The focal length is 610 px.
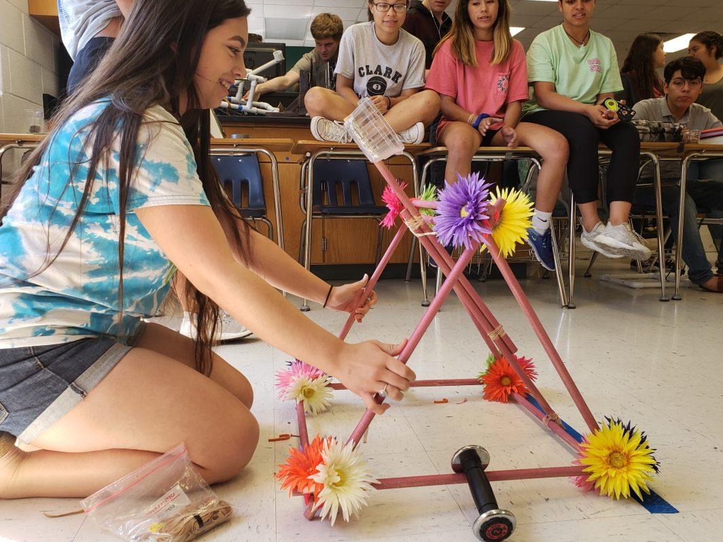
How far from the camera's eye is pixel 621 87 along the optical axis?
2.82 m

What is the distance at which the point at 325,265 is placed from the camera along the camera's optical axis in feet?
11.4

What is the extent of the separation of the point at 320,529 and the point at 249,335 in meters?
1.31

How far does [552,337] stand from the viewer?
2.12 m

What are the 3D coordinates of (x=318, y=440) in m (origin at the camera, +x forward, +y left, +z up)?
(0.97, 0.07, -0.27)

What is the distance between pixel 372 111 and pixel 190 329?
1151 mm

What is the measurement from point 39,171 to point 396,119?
73.7 inches

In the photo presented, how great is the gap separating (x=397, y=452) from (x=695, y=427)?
66 cm

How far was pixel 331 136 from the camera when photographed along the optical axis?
2585 mm

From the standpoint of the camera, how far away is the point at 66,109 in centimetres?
97

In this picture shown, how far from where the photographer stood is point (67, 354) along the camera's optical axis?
0.93 meters

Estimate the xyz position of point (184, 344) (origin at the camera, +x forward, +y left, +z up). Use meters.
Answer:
(1.30, 0.37, -0.16)

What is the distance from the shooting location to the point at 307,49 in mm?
9932

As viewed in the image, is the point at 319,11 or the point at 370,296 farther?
the point at 319,11

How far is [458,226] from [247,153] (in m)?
2.19

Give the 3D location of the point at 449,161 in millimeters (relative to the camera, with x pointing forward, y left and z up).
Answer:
(2555, -373, 461)

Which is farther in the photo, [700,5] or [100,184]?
[700,5]

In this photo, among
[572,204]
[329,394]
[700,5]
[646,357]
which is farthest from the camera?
[700,5]

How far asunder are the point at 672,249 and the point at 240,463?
3217 millimetres

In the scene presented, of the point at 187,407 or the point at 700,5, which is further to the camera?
the point at 700,5

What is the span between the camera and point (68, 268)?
93cm

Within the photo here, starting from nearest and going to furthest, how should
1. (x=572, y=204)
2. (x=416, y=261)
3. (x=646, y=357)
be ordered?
(x=646, y=357) → (x=572, y=204) → (x=416, y=261)

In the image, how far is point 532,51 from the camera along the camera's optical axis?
283 centimetres
